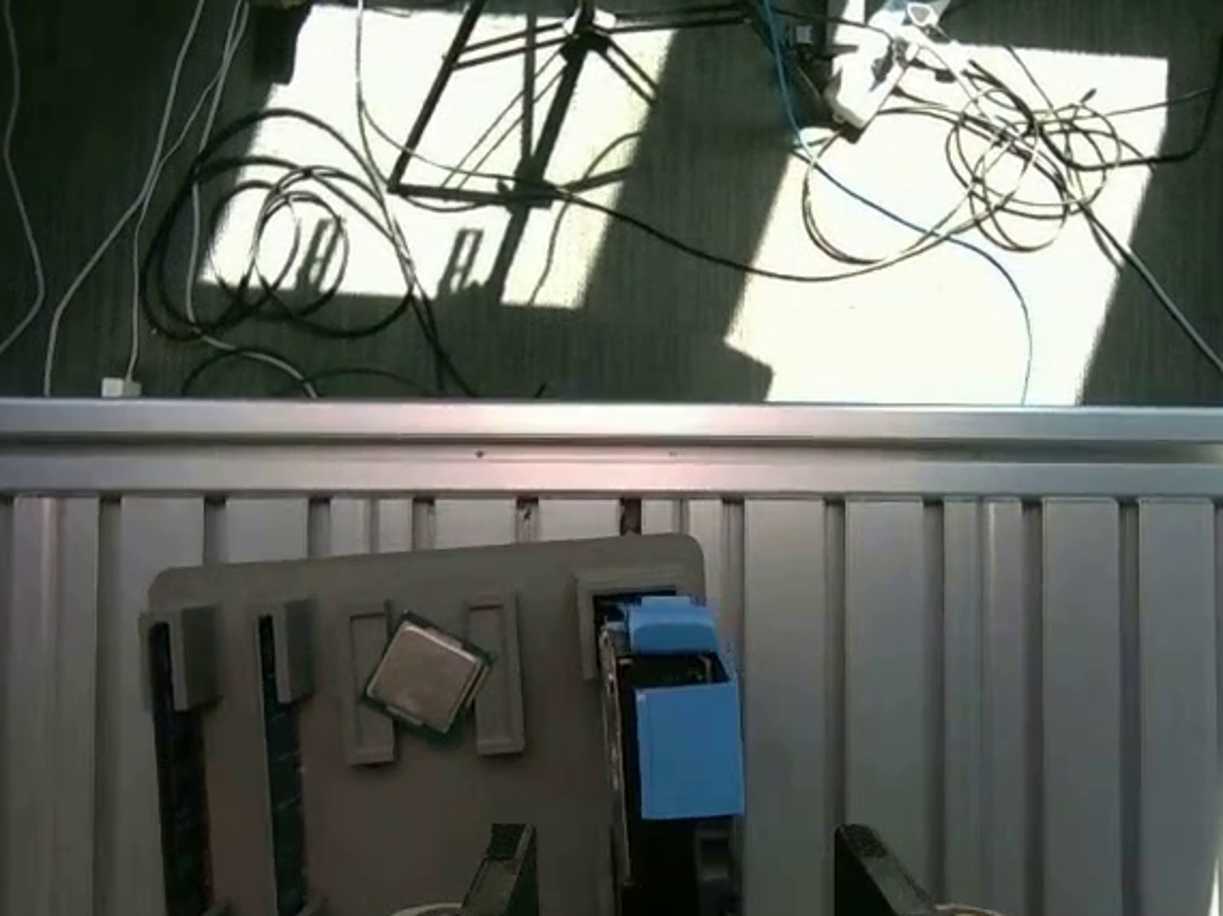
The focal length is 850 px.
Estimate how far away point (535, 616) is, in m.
0.316
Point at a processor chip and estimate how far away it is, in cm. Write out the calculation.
Pixel: (425, 678)
Opposite edges: (383, 655), (470, 701)
Apparent span = √((470 - 383)² + (701 - 655)²) = 98 px
Physical span ≈ 3.6 cm
Depth = focal length · physical span / apparent span = 850 · 3.6 / 98 = 31.2 cm
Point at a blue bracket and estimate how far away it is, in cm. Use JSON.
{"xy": [689, 741], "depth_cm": 16.8}
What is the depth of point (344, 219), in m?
1.167
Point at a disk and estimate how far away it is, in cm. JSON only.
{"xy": [646, 861], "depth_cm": 17.1}
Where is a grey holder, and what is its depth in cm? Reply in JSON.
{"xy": [234, 610], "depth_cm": 31.4}
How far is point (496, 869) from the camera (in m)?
0.124
